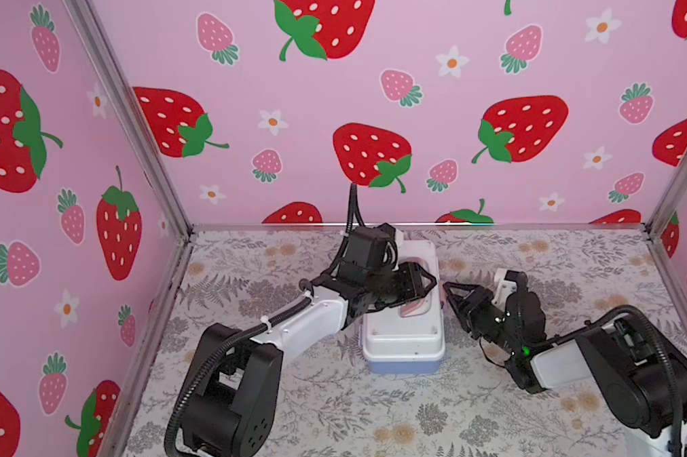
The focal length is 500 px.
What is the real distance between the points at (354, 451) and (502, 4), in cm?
83.9
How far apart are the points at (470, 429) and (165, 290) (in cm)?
77.7
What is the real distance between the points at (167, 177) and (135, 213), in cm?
13.0
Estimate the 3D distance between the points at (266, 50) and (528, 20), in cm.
48.8
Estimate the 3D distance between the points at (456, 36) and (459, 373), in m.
0.643
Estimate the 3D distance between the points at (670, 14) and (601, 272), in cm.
53.5
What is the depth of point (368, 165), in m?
1.151
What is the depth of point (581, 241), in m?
1.217
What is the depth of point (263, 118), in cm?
104.8
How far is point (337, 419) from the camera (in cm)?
92.5
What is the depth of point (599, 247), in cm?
121.0
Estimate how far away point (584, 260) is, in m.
1.182
